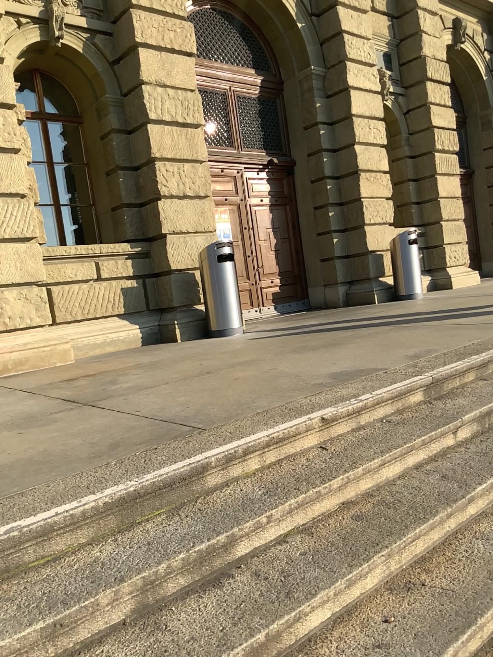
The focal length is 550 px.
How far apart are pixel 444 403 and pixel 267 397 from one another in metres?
0.97

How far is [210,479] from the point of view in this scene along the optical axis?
85.6 inches

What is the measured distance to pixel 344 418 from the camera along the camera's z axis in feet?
8.97

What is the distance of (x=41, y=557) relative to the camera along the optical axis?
5.55 feet

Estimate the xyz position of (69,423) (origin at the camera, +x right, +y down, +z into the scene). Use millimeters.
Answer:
(-890, 517, 2756)

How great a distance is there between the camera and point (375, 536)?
1.92 metres

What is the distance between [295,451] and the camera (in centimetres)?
242

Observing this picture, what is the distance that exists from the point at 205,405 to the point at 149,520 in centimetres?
107

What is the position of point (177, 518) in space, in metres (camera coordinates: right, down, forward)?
(-0.24, 0.69, 1.91)

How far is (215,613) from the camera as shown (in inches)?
61.7

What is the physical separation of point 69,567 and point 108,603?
180mm

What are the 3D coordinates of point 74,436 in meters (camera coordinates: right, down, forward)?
(-0.80, 0.54, 2.54)

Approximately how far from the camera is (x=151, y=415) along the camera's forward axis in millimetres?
2814

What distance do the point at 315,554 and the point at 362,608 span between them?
214 mm

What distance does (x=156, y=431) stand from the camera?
8.36 feet

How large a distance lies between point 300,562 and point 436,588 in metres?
0.46

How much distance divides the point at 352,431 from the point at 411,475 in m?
0.36

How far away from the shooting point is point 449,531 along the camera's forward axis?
2115mm
